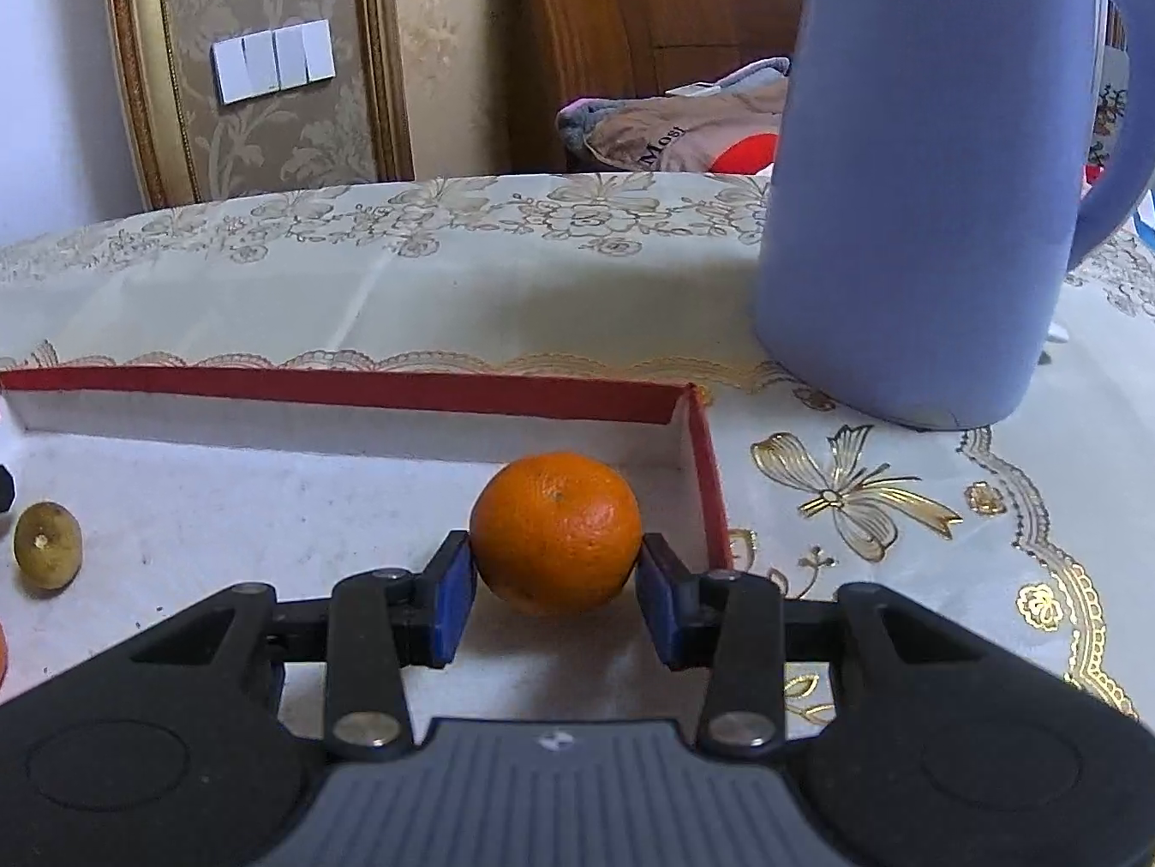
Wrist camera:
Input: Which border of the image, right or left, is nearer to the tall lavender kettle at pixel 931,216?
Output: right
Input: Were the photo reflected across its vertical midline, where would the tall lavender kettle at pixel 931,216 end up, left or right?
Output: left
Input: Suppose a haze effect is added that grows stronger toward the bottom of the picture; which of the orange fruit at pixel 555,529 or the tall lavender kettle at pixel 931,216 looks hazier?
Output: the orange fruit
